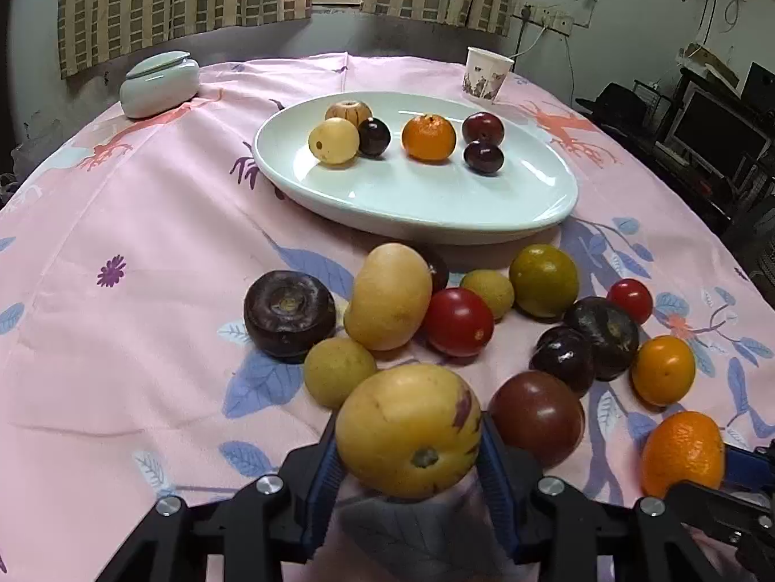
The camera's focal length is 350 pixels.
> Teleop here, how wide is the round yellow-green fruit at pixel (410, 426) so I can set the jaws?
approx. 4 centimeters
